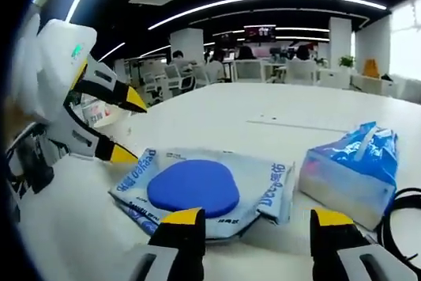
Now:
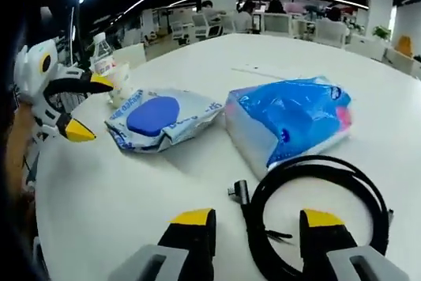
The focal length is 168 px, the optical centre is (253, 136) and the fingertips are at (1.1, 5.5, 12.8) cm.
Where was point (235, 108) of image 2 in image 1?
[325, 166]
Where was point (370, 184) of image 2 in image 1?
out of view
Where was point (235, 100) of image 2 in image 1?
[326, 158]
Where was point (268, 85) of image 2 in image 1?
[344, 138]
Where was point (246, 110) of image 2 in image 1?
[349, 167]
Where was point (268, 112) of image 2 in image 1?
[379, 165]
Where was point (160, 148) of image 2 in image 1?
[246, 232]
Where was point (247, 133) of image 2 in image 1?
[351, 190]
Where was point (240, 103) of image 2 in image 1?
[336, 161]
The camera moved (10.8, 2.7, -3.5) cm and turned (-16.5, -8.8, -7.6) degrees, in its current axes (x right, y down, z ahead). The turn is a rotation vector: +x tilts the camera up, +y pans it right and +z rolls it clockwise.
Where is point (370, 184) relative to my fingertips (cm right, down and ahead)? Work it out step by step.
In image 1: out of view, so can't triangulate
Depth by eye ≈ 13.4 cm
Right of the camera ≈ 11.7 cm
Down from the camera ≈ 4.9 cm
From the fingertips = (right, down, depth) − fingertips = (11.7, 4.9, 13.4) − (1.1, 5.5, 12.8) = (10.6, -0.6, 0.6) cm
Would closing now pinch that exact spot? no
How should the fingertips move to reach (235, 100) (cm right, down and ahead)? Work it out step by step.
In image 1: (326, 158)
Lens distortion: small
Without the rotation = (326, 158) rotated by (16.5, 8.8, 7.6) degrees = (358, 121)
Disparity in x = 358 − 235 = 123 px
Pixels from centre = 358 − 253 = 105 px
Depth = (focal length × move right − pixels from centre × move ahead) ÷ disparity = (168 × 10.8 − 105 × (-3.5)) ÷ 123 = (1814.4 − (-367.5)) ÷ 123 = 2181.9 ÷ 123 = 17.7 cm
Right of the camera = (x − centre x) × depth ÷ focal length = (235 − 253) × 17.7 ÷ 168 = -1.9 cm
Down from the camera = (y − centre y) × depth ÷ focal length = (100 − 136) × 17.7 ÷ 168 = -3.8 cm
From the fingertips = (right, down, depth) − fingertips = (-1.9, -3.8, 17.7) − (1.1, 5.5, 12.8) = (-3.0, -9.3, 4.9) cm
Would closing now pinch that exact spot? no
